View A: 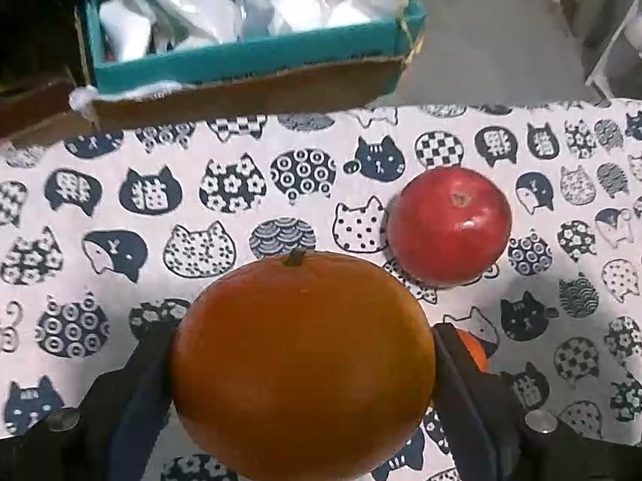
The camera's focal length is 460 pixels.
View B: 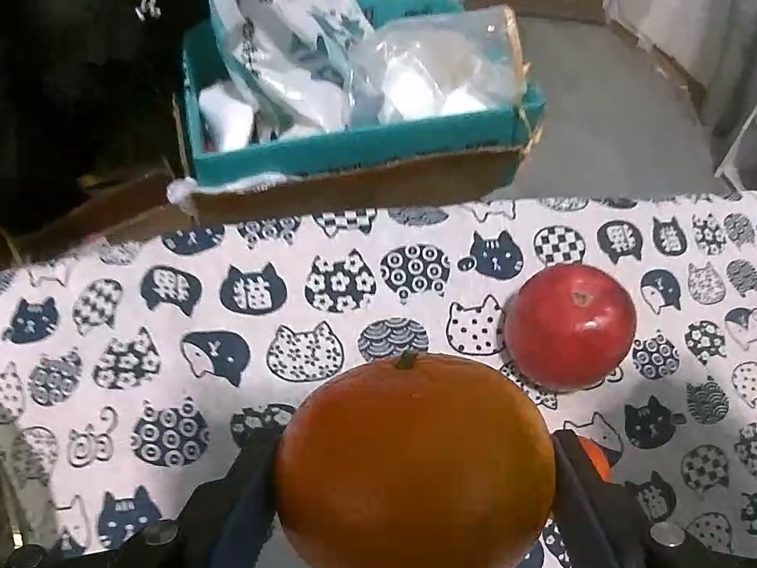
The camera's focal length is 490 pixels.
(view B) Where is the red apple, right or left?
right

